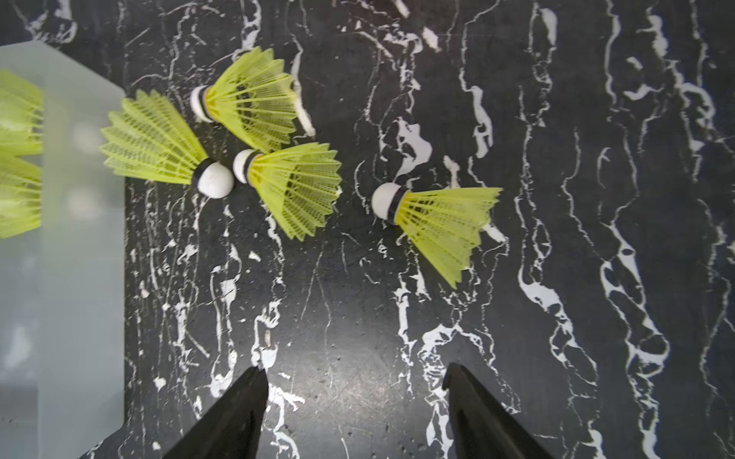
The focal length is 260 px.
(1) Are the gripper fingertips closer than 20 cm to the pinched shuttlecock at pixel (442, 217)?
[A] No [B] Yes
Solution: B
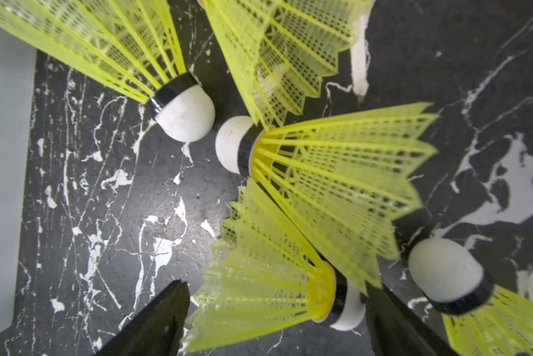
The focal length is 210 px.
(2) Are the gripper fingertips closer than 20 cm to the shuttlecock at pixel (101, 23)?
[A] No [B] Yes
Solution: B
